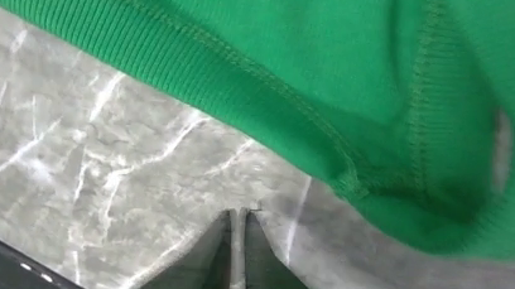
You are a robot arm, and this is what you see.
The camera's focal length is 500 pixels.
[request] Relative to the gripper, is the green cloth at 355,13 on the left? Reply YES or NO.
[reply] NO.
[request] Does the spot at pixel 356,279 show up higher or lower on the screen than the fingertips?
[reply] Lower.
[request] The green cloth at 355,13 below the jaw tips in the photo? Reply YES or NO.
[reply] NO.
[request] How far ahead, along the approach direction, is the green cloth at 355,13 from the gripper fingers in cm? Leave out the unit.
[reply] 3.1
